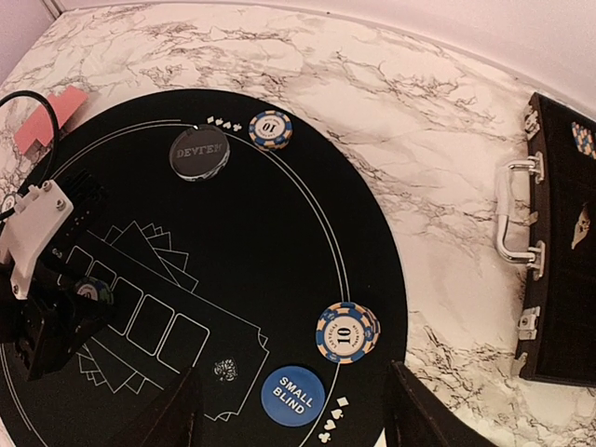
Q1. What's the image-vertical offset of the dark case located at 549,121 from the gripper's line in the wrist camera, in inches? Count down as positive.
A1. -2.8

Q2. How far is the dark case located at 549,121 laterally from where the fingertips are, in inches? Use signs: + is left.
A2. -10.8

Q3. Measured only along the gripper's pointing direction, how far away from the fingertips is the dark case located at 549,121, in inches?
A3. 8.3

